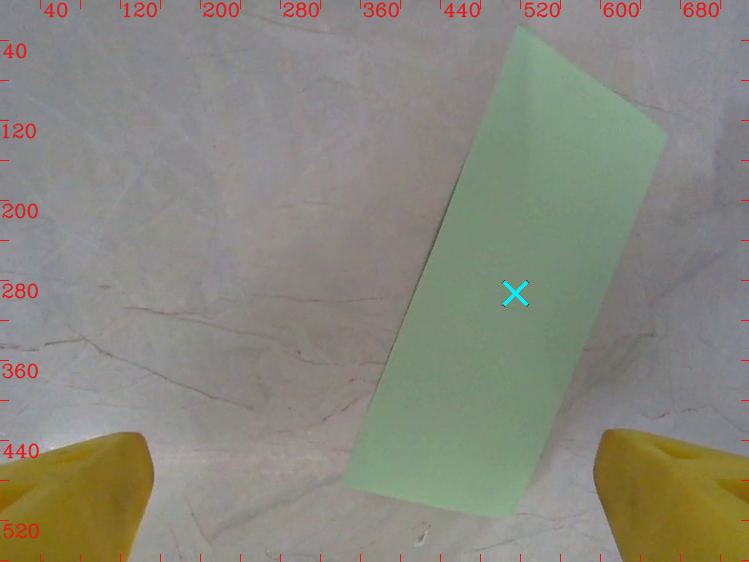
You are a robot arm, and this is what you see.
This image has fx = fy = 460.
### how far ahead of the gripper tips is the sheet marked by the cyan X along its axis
It's 0.113 m.

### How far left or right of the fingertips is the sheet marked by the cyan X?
0.065 m to the right.

